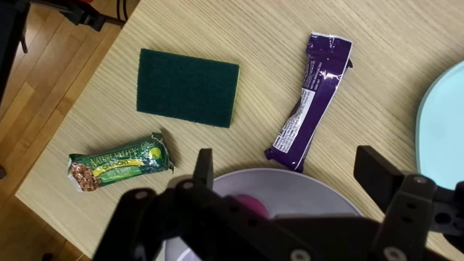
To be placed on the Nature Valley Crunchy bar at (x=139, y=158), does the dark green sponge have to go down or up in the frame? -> Down
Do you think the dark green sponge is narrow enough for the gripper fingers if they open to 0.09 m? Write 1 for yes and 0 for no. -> 1
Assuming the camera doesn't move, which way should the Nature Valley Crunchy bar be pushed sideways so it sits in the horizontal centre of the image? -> Right
